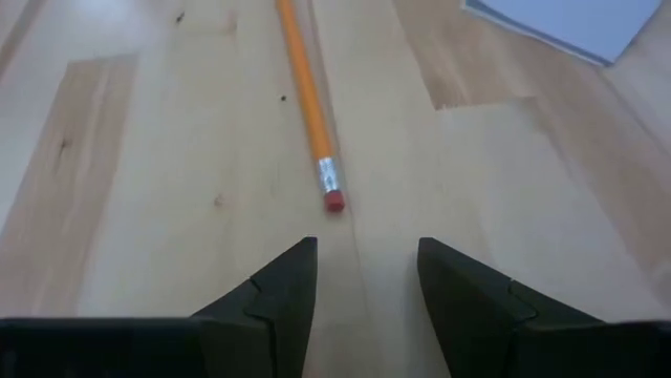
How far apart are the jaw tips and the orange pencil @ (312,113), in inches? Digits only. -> 2.5
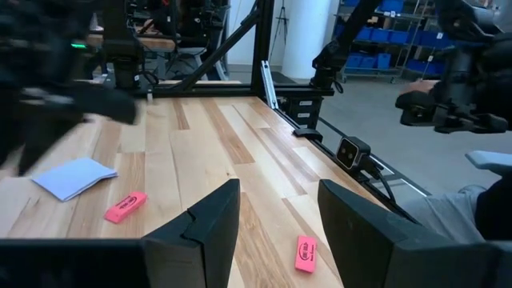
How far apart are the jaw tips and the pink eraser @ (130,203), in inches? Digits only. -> 10.4
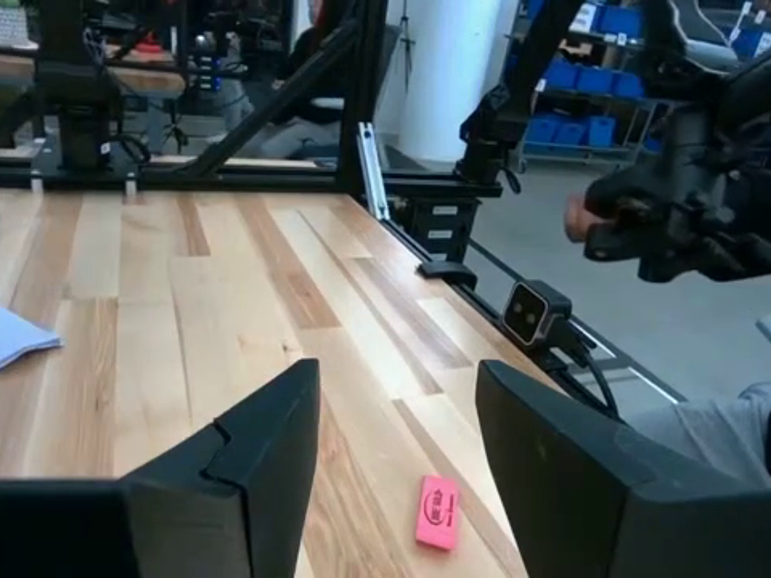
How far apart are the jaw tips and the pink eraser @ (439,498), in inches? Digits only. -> 7.7
